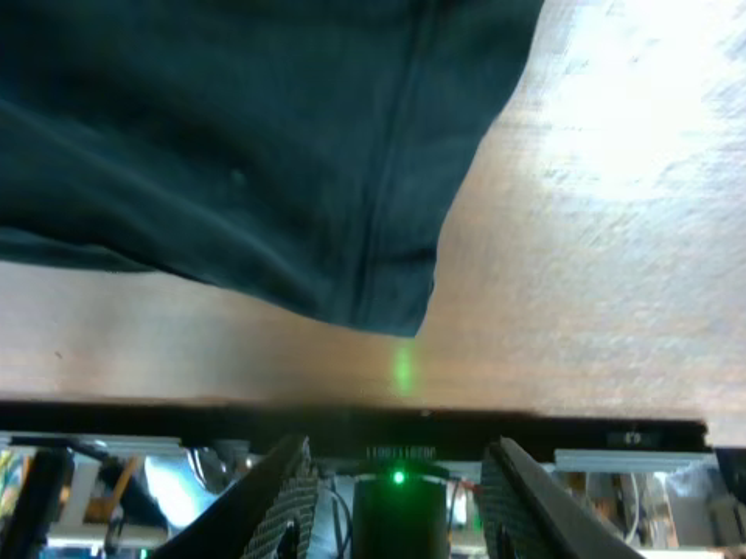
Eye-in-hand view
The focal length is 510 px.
Is the closest approach of the TCP's axis to the black fabric seen at [224, 142] within 3cm?
No
how far till the fingertips are even with the black fabric seen at [224, 142]
Measure in centimeters. A rough figure will do.
6
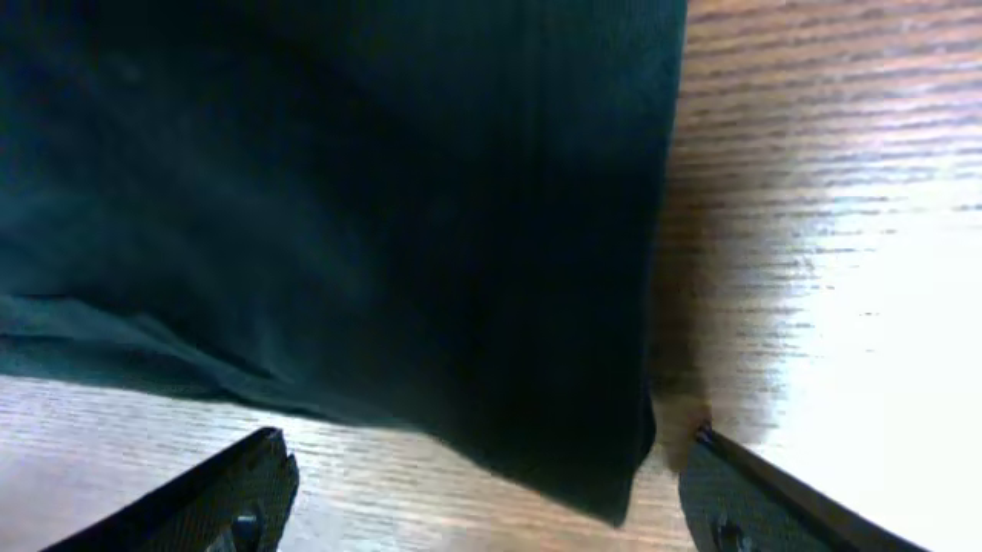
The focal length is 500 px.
Is the closest approach of the TCP's axis to the black fabric seen at [329, 189] within 3cm?
No
how far till the fingertips are even with the black fabric seen at [329, 189]
Measure in centimeters. A rough figure will do.
2
